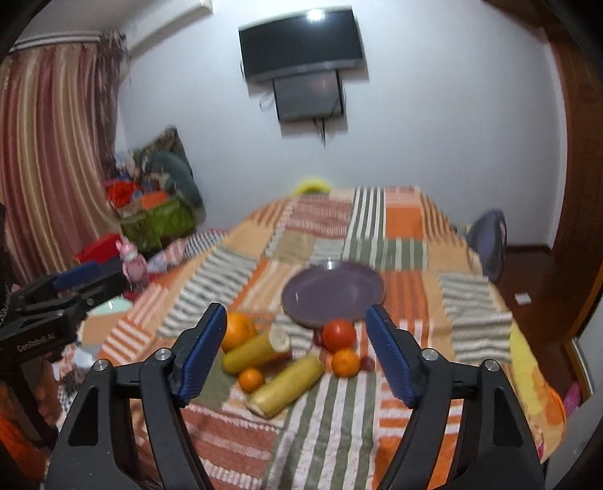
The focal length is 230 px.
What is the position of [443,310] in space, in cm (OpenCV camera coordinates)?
(25.4, 10.3, 32.8)

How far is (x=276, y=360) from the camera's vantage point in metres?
0.306

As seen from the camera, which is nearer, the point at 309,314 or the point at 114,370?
the point at 114,370

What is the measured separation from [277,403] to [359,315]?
7.51 inches

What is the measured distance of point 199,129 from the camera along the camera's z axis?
141.0 centimetres

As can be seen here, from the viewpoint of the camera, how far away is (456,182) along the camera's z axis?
1.188m

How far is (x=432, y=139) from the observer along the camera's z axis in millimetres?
1112

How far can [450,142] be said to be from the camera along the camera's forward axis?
3.558ft

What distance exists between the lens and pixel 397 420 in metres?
0.187

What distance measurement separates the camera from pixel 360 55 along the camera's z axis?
3.043 feet

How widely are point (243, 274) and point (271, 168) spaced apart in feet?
3.592

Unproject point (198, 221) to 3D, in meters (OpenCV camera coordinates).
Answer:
(-0.791, -0.236, 1.789)

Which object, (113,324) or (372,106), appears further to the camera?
(372,106)

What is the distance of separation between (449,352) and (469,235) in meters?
1.358

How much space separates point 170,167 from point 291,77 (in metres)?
1.024

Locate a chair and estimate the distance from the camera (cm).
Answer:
(488, 245), 104.2 cm

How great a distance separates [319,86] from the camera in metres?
1.070

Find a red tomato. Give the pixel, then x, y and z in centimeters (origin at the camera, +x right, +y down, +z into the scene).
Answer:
(339, 333), at (6.0, 11.2, 29.4)
